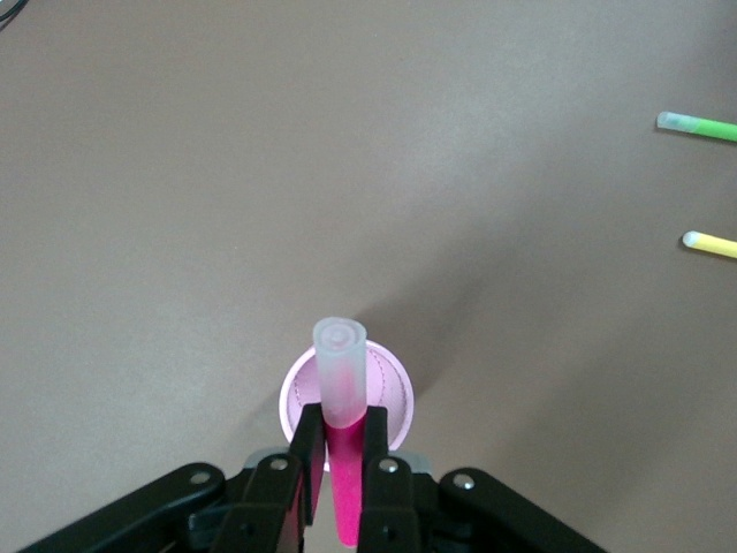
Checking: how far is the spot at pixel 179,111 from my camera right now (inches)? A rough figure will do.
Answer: 16
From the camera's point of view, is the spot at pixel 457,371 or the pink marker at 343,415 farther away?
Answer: spot at pixel 457,371
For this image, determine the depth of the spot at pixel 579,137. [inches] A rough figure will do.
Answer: 17
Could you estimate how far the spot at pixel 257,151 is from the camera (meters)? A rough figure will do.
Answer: 0.40
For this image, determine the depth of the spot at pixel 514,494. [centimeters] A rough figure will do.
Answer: 11
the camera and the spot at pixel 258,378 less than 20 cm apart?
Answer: no
